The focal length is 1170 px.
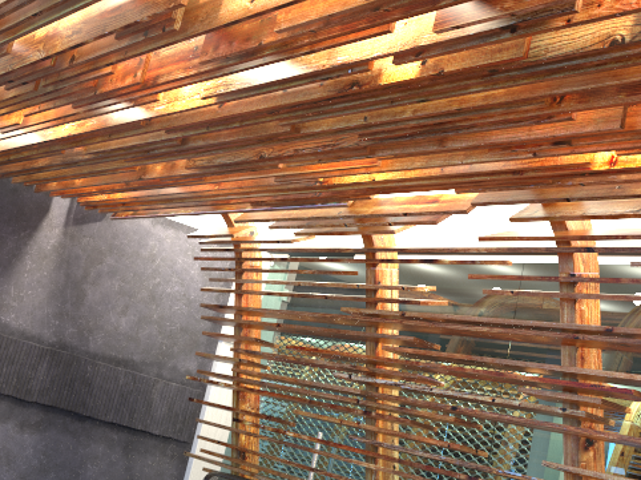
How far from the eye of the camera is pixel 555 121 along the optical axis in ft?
15.3

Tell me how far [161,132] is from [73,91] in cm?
75

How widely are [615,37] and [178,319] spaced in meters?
7.09

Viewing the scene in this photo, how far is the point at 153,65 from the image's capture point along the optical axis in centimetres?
558

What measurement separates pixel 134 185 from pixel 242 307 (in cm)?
117

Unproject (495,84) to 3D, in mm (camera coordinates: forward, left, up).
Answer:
(4444, -659, 588)

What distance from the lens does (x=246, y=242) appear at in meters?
8.43

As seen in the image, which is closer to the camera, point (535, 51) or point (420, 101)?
point (535, 51)

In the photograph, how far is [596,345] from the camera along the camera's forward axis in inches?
233

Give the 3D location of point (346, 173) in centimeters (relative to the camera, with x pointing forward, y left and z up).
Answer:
(638, -14, 36)

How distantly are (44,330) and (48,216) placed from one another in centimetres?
94

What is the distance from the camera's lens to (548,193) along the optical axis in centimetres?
585

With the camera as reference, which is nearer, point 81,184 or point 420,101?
point 420,101

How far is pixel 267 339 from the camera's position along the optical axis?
34.5 ft

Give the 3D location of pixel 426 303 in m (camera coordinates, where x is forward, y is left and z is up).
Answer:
(6.89, -0.60, -0.35)

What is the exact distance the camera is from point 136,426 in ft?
33.3

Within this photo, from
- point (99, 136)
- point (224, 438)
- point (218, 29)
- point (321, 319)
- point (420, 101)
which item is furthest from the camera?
point (224, 438)

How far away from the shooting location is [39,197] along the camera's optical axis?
9665 millimetres

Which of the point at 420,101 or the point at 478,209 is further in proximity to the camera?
the point at 478,209

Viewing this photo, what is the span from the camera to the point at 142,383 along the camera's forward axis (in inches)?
401

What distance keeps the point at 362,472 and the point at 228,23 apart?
5248mm

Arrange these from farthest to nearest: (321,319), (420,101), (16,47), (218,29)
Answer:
1. (321,319)
2. (16,47)
3. (420,101)
4. (218,29)

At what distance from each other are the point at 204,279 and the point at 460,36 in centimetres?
680
